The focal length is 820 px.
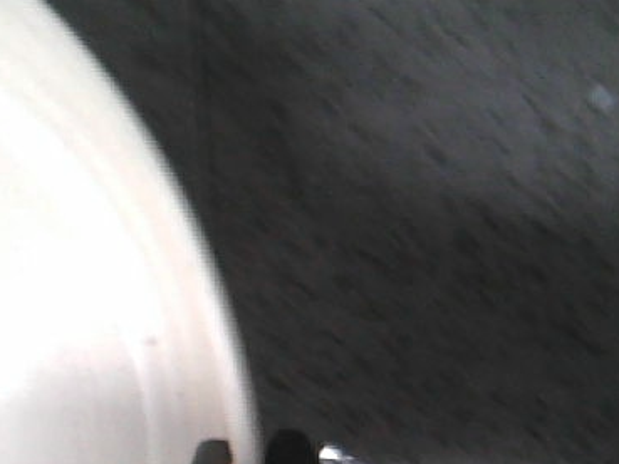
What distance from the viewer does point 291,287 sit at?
0.193 metres

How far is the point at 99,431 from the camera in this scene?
151 mm

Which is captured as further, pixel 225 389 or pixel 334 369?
pixel 334 369

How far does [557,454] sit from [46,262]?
12.0 centimetres

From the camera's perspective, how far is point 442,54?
19.1 cm

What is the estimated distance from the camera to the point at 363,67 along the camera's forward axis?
0.193 metres

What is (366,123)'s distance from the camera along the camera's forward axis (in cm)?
19.2

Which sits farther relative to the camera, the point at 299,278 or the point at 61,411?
the point at 299,278

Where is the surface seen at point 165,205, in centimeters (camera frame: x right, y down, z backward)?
(-2.8, -0.5, -15.7)

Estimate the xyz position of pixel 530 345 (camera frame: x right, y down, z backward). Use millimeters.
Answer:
(49, 26, -189)

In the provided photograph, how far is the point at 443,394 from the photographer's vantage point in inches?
7.51

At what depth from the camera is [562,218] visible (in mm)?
189

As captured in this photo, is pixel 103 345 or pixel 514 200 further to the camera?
pixel 514 200

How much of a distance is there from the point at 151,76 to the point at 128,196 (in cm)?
5.7

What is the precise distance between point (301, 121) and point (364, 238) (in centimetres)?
3.1

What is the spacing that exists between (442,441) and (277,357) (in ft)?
0.138

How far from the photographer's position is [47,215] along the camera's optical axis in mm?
150

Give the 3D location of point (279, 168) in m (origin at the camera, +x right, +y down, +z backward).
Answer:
(-0.007, -0.015, -0.194)

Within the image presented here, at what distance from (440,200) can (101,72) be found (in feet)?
0.272

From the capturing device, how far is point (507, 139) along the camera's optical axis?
19.0 cm

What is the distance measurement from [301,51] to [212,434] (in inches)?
3.73
